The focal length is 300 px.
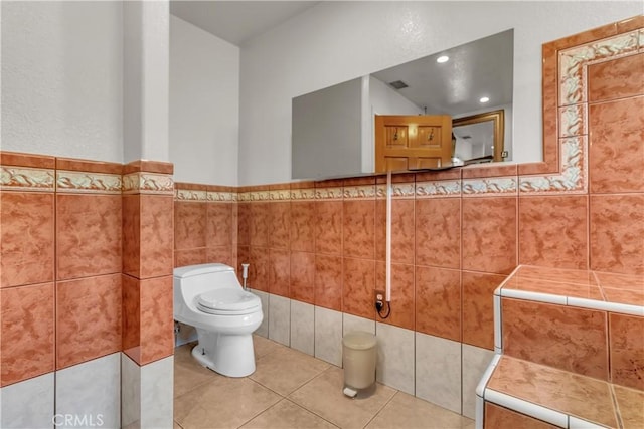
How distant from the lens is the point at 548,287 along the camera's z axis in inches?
39.0

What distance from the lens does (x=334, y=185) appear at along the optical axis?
2.06 meters

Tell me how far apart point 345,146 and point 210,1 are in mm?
1451

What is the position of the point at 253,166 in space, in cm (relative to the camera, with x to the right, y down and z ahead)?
(-60, -42, 260)

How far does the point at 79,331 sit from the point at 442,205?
1.82 meters

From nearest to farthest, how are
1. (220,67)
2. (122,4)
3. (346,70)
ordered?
(122,4) < (346,70) < (220,67)

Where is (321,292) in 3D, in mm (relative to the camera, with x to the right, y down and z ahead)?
(-4, 557, 2125)

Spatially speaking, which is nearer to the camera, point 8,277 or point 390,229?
point 8,277

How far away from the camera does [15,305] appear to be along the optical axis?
117 centimetres

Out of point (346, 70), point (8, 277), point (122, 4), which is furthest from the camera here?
point (346, 70)

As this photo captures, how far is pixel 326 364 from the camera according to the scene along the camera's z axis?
81.4 inches

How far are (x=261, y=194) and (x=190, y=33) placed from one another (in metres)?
1.39

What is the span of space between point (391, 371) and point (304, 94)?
1.93 metres

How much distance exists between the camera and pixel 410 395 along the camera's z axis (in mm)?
1704

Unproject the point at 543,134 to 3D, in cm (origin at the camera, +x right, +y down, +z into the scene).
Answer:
(99, -36, 134)

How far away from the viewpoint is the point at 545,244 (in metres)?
1.33

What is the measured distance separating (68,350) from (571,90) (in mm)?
2423

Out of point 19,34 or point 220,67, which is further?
point 220,67

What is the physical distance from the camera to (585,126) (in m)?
1.25

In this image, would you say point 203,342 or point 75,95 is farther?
point 203,342

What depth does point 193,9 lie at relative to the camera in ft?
7.27

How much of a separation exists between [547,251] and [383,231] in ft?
2.63

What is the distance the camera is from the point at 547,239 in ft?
4.36
